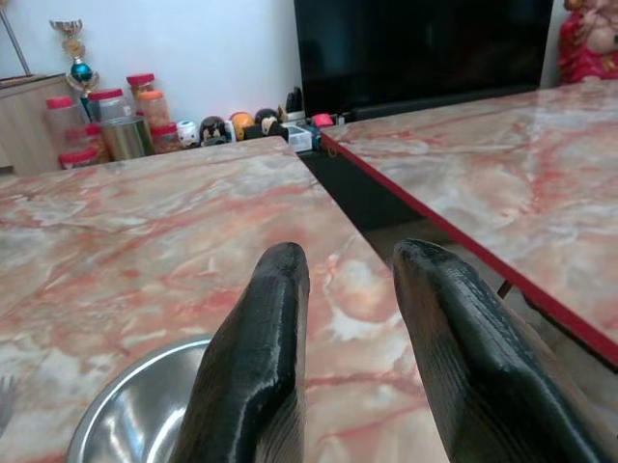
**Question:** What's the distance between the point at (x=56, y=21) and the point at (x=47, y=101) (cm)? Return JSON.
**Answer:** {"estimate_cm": 39.5}

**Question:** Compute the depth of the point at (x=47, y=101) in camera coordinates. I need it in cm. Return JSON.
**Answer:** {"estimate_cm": 112.8}

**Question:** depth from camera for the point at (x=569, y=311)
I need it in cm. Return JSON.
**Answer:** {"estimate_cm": 30.8}

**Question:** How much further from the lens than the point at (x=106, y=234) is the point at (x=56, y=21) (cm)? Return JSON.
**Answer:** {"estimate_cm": 78.3}

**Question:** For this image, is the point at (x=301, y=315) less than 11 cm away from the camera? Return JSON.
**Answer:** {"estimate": true}

